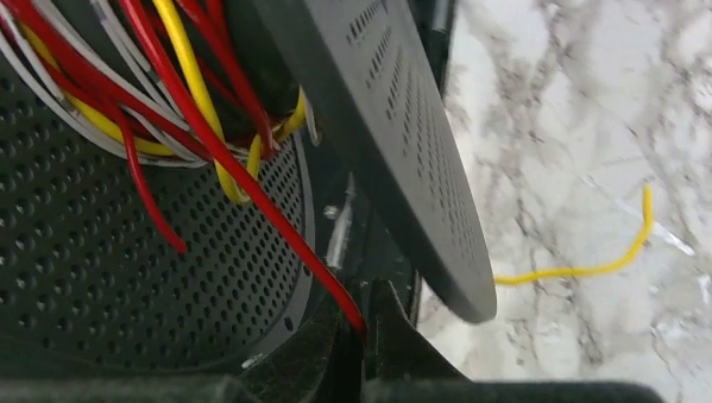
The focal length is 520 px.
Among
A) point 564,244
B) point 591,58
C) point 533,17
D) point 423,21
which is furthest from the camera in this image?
point 423,21

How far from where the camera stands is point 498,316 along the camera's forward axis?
1.081 feet

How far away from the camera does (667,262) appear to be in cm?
30.3

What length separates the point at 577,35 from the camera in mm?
421

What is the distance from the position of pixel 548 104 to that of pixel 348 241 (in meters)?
0.190

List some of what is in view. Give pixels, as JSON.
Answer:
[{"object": "loose yellow cable", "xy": [597, 270]}]

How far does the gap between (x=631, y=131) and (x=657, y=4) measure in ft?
0.414

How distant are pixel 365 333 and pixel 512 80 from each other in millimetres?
372

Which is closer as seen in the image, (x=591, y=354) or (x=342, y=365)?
(x=342, y=365)

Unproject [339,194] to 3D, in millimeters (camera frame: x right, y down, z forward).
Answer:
(-13, -6, 433)

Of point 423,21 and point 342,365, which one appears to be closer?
point 342,365

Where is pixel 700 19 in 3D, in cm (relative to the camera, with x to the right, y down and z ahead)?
(26.3, -13.9, 37.9)

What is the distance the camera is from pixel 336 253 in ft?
1.323

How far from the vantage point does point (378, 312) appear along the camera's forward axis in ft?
0.361

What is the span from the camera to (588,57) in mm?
404

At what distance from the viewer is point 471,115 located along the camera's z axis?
423mm

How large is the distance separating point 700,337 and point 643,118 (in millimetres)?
159

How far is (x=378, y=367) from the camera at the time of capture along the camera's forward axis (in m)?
0.081
